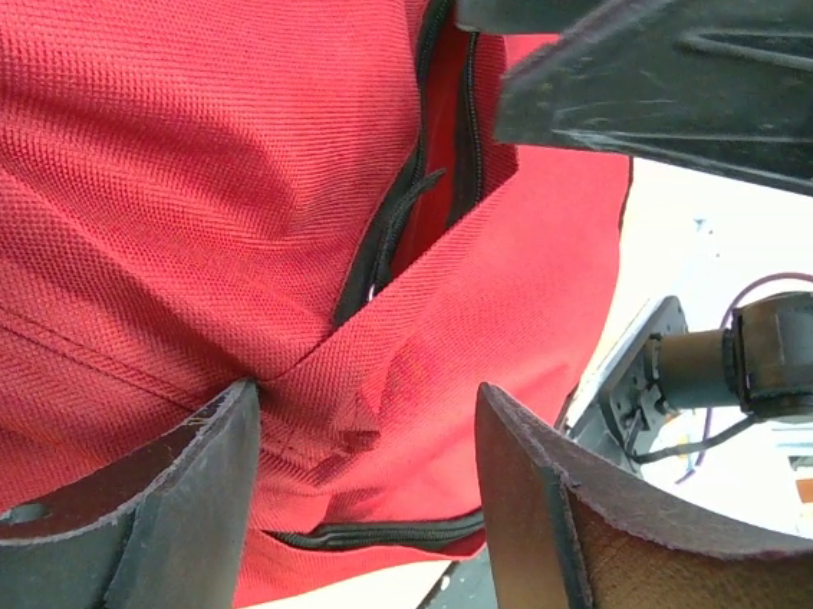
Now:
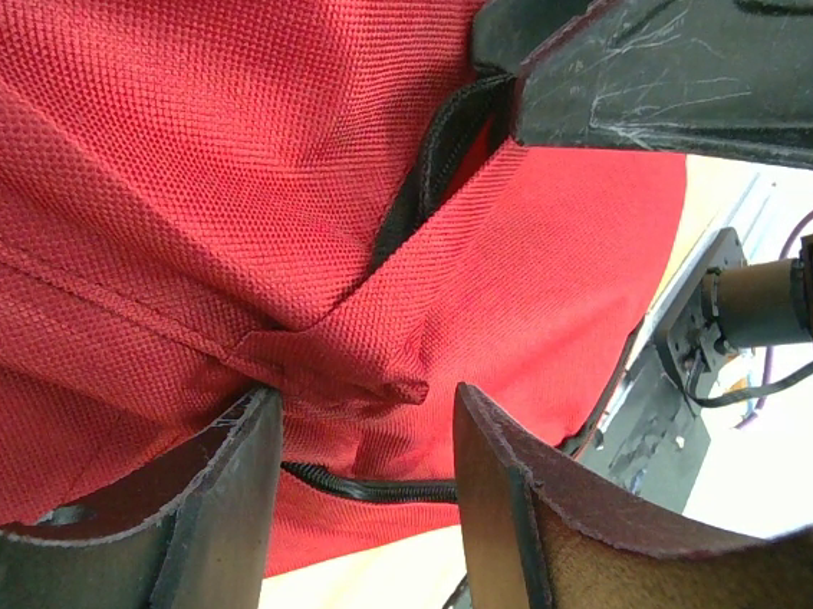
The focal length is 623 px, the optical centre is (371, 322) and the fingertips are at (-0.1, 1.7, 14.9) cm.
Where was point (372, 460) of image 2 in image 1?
[333, 504]
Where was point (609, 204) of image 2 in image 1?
[547, 282]
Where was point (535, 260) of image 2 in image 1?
[482, 333]
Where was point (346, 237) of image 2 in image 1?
[312, 316]
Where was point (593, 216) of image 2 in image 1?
[533, 292]
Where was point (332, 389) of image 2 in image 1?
[296, 436]
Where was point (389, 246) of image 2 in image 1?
[351, 310]
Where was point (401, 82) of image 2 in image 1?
[340, 188]
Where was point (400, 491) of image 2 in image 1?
[357, 534]
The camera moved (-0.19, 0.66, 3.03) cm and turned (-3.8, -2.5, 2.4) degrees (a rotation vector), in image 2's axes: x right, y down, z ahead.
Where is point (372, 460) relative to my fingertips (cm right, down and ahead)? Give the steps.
Match in image 1: (333, 504)
Lens distortion: small
Corrected for the turn = (333, 504) rotated by (3.8, 2.5, -2.4) degrees = (367, 461)
Shift in x = 367 - 372 = -5 px, too small to triangulate
Depth ~ 17.9 cm
Right of the camera = (x - centre x) * depth / focal length = (372 - 371) * 17.9 / 623 = 0.0 cm
Down from the camera = (y - centre y) * depth / focal length = (460 - 322) * 17.9 / 623 = 4.0 cm
Offset = (right, down, depth) - fingertips = (0.0, 4.0, 17.9) - (-0.1, 1.7, 14.9) = (0.1, 2.3, 3.0) cm
Would the fingertips close on that exact spot? no
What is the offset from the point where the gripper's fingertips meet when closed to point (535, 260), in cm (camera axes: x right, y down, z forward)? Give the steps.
Match in image 1: (482, 333)
Lens distortion: small
Corrected for the turn = (482, 333) rotated by (3.8, 2.5, -2.4) degrees = (510, 286)
Shift in y = 286 - 260 = 26 px
Pixels from centre = 286 - 322 = -36 px
Depth = (focal length * move down - pixels from centre * move ahead) / shift = (623 * 0.66 - (-36) * 3.03) / 26 = (411.18 - (-109.08)) / 26 = 520.26 / 26 = 20.0 cm
Right of the camera = (x - centre x) * depth / focal length = (535 - 371) * 20.0 / 623 = 5.3 cm
Down from the camera = (y - centre y) * depth / focal length = (260 - 322) * 20.0 / 623 = -2.0 cm
Offset = (right, down, depth) - fingertips = (5.3, -2.0, 20.0) - (-0.1, 1.7, 14.9) = (5.4, -3.7, 5.1) cm
Would the fingertips close on that exact spot? no
